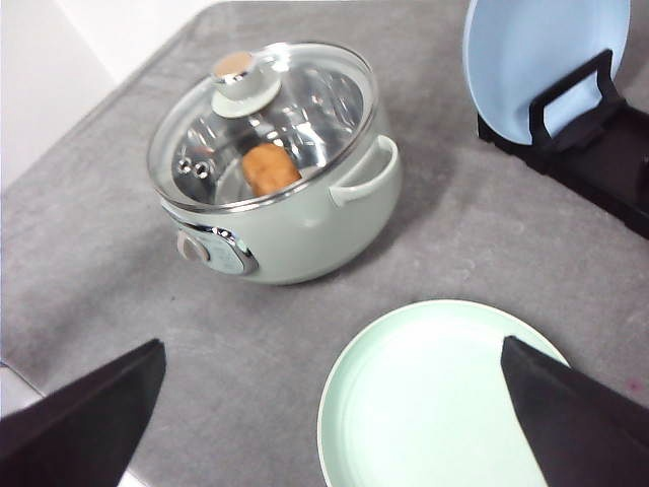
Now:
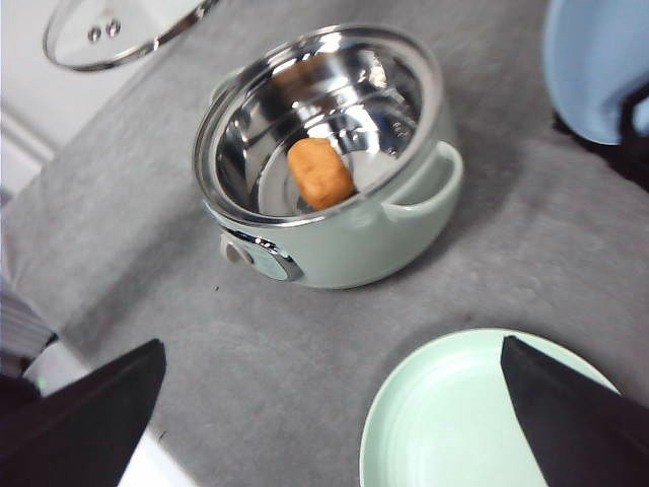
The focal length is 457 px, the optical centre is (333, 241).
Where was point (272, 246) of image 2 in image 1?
[229, 234]
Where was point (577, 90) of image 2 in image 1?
[492, 97]
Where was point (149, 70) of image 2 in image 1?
[105, 107]
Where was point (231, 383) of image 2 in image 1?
[188, 384]
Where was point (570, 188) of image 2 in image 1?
[495, 184]
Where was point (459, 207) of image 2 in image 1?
[401, 207]
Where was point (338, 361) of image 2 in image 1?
[294, 351]
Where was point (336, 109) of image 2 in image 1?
[288, 126]
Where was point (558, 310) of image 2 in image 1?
[492, 286]
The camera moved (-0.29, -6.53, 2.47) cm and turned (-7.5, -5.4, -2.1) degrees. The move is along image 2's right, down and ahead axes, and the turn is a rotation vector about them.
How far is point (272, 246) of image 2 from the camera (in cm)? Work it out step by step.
Match in image 1: (229, 234)
Lens distortion: small
Corrected for the turn = (229, 234) rotated by (7.5, 5.4, 2.1) degrees = (274, 171)
Shift in y = 171 - 246 = -75 px
Pixels from centre = 171 - 241 = -70 px
Depth = (focal length * move down - pixels from centre * move ahead) / shift = (457 * (-6.53) - (-70) * 2.47) / (-75) = (-2984.21 - (-172.9)) / (-75) = -2811.31 / (-75) = 37.5 cm
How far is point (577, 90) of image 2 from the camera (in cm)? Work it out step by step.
Match in image 1: (492, 97)
Lens distortion: small
Corrected for the turn = (492, 97) rotated by (7.5, 5.4, 2.1) degrees = (559, 28)
Shift in y = 28 - 90 = -62 px
Pixels from centre = 28 - 241 = -213 px
Depth = (focal length * move down - pixels from centre * move ahead) / shift = (457 * (-6.53) - (-213) * 2.47) / (-62) = (-2984.21 - (-526.11)) / (-62) = -2458.1 / (-62) = 39.6 cm
